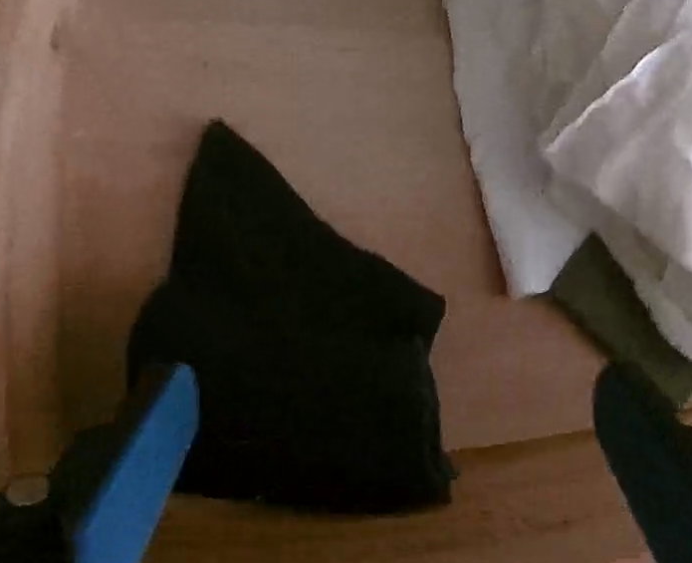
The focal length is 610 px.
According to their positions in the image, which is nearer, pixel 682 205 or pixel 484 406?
pixel 682 205

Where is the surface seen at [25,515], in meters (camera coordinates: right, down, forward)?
(-0.046, 0.034, 0.074)

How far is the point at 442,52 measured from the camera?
0.216 metres

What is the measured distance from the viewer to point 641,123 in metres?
0.167

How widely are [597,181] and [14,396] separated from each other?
17.7 cm

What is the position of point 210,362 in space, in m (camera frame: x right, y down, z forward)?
(-0.040, 0.024, 0.176)

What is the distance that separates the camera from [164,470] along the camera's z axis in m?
0.101

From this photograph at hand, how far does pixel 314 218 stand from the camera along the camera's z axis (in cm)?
19.7

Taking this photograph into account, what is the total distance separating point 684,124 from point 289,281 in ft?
0.436

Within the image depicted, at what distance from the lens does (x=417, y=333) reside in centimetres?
19.0

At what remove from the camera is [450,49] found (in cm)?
21.7

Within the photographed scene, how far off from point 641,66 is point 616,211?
1.83 inches

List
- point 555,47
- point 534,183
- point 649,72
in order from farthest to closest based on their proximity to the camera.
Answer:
1. point 534,183
2. point 555,47
3. point 649,72

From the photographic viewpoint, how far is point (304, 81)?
208 millimetres

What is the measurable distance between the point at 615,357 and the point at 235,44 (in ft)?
0.601

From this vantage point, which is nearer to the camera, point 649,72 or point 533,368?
point 649,72

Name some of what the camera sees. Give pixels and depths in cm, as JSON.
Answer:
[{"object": "folded black garment", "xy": [293, 317], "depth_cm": 18.3}]

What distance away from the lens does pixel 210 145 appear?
19.4 centimetres
